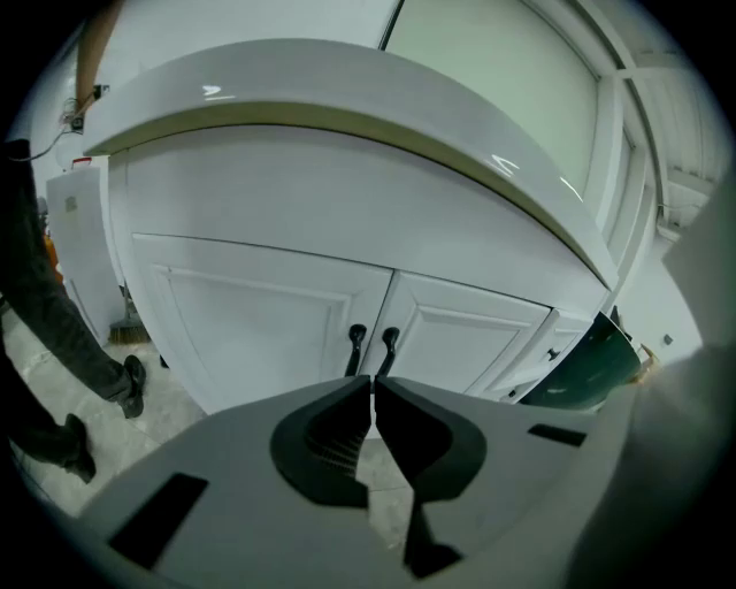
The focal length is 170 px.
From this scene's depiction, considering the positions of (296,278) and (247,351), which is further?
(247,351)

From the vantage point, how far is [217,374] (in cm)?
20.7

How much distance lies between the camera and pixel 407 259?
14.5 cm

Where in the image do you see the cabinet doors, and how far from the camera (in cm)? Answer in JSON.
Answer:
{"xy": [259, 334], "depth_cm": 17.1}

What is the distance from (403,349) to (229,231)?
0.708 feet

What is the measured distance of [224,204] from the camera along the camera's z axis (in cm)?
10.1

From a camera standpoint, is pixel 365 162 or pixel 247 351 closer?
pixel 365 162

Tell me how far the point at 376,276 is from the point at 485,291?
4.97 inches

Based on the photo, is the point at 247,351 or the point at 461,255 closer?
the point at 461,255

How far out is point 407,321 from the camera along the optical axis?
183 mm

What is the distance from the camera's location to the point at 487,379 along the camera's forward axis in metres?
0.294

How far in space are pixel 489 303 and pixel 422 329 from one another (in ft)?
0.286

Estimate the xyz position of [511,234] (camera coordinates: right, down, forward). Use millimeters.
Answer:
(136, -57, 138)

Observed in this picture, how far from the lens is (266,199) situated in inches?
4.16

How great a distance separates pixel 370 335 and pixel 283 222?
0.137m

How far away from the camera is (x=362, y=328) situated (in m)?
0.177

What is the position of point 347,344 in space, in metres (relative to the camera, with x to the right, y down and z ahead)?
(-0.027, 0.059, 0.190)

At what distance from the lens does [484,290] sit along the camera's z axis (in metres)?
0.173
